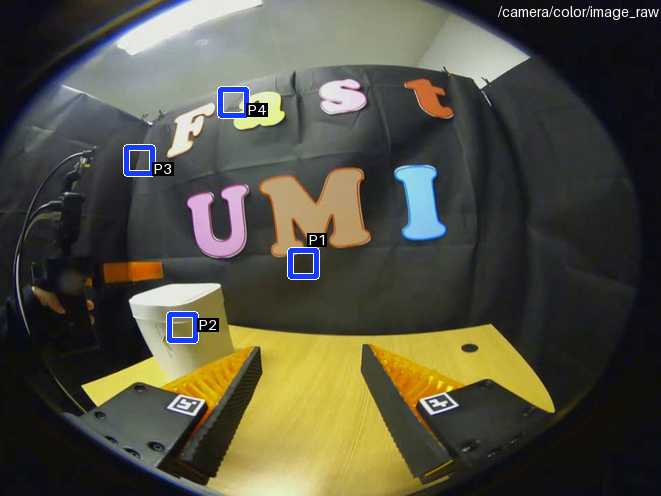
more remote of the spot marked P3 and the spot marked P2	the spot marked P3
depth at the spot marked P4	787 mm
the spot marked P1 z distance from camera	739 mm
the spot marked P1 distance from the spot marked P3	1136 mm
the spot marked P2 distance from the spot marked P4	1071 mm
